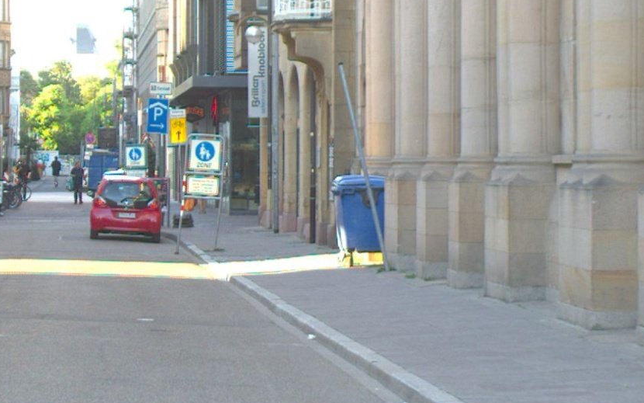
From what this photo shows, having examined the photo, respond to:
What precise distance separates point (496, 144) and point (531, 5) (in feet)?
10.9

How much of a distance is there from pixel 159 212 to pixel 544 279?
31759 mm

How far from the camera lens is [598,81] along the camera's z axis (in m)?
27.7

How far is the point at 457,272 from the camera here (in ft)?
108

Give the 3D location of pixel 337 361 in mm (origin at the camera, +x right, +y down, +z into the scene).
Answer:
(115, 1226, 20559)

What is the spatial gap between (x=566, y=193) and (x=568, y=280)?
90 centimetres

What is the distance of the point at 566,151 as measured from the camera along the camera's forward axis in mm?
28138

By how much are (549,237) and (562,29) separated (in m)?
2.19

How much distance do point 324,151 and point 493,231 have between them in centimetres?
2778

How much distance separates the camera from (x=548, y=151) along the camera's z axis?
92.4 feet

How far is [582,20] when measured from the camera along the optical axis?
2817cm

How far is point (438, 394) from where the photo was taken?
18006mm

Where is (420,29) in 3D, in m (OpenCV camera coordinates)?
(1.52, -2.66, 41.48)

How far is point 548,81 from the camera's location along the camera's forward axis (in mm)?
28238

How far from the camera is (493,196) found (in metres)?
31.7

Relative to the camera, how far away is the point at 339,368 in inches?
775

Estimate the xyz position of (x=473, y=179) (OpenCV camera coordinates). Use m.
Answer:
(1.96, -0.28, 34.72)
